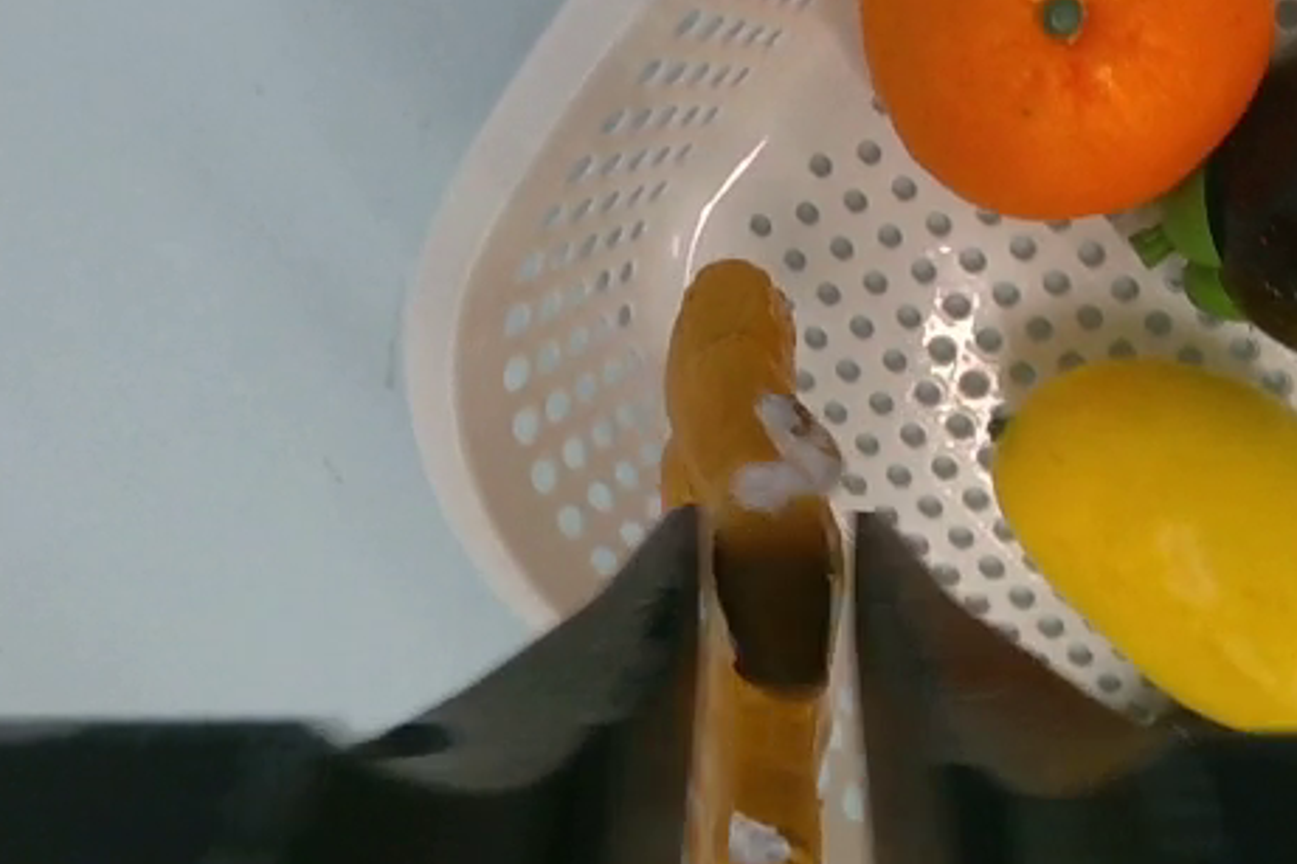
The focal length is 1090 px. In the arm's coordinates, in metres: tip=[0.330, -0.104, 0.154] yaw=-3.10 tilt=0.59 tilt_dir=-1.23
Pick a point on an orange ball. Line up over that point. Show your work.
Orange ball: at (1067, 1)
Spot straight below the gripper: (779, 528)
Offset right in the image: about 0.036 m
Offset up in the image: about 0.070 m
Image right, in the arm's axes = (cos(yaw), sin(yaw)) = (cos(-3.10), sin(-3.10)) = (-0.999, -0.042)
Image up, in the arm's axes = (-sin(yaw), cos(yaw)) = (0.042, -0.999)
Move = offset right * image right + offset up * image up = 0.036 * (-0.999, -0.042) + 0.070 * (0.042, -0.999) = (-0.033, -0.071) m
New position = tip + move = (0.330, -0.104) + (-0.033, -0.071) = (0.297, -0.175) m
Length of the move = sqrt((-0.033)^2 + (-0.071)^2) = 0.078 m
Lined up already (within 0.02 m)? 0.078 >= 0.02, so no
